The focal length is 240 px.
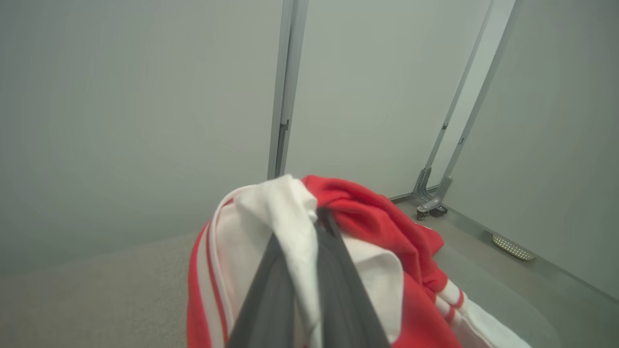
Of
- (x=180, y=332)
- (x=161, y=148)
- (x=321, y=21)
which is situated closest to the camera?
(x=180, y=332)

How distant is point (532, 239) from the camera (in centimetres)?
101.1

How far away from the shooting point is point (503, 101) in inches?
40.11

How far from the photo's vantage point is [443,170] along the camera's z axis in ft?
4.449

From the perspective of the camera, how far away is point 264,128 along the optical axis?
692 millimetres

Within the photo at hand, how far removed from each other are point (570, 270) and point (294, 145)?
1.228m

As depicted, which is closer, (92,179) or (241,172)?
(92,179)

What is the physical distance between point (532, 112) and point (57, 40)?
1.466 meters

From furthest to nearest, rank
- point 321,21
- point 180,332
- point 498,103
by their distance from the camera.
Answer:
point 498,103
point 321,21
point 180,332

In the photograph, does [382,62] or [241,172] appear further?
[382,62]

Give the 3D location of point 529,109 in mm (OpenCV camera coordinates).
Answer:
(917, -309, 946)

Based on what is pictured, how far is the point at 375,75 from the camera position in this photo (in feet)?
2.761

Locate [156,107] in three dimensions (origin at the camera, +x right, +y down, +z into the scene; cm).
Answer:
(-33.2, -16.9, 51.3)

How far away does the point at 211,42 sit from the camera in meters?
0.516

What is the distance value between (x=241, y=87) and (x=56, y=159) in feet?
1.348

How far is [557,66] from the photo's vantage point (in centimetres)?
84.1

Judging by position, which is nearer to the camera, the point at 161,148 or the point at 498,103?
the point at 161,148

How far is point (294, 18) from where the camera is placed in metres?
0.599

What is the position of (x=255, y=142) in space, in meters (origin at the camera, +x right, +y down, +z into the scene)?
(-0.154, -0.123, 0.696)

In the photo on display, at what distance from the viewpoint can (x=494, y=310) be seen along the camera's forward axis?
36.8 cm

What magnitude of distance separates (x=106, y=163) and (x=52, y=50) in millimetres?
225

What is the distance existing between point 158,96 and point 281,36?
330mm

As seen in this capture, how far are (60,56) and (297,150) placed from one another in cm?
58.3
